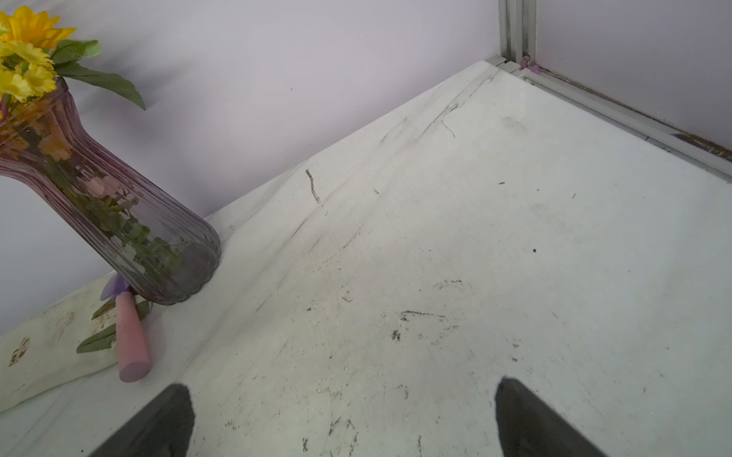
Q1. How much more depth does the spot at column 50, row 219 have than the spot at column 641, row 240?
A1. 5.5 inches

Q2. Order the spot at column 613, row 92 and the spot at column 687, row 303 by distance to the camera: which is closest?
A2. the spot at column 687, row 303

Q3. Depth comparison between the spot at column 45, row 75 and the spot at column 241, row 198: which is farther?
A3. the spot at column 241, row 198

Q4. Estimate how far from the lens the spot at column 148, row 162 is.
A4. 15.2 inches

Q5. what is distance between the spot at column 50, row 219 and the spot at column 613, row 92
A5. 27.7 inches

